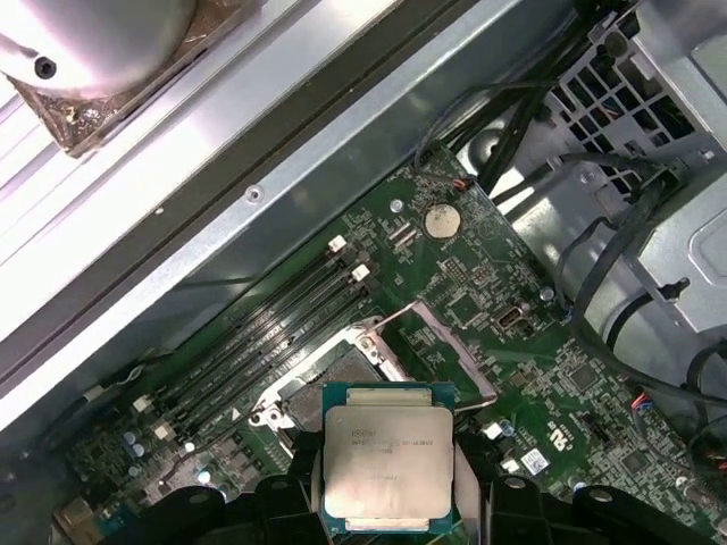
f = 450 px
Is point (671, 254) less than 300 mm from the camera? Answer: Yes
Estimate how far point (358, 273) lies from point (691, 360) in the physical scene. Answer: 211 mm
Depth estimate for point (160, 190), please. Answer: 301 mm
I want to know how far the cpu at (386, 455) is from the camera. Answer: 145 mm
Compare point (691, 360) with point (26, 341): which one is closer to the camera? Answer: Point (26, 341)
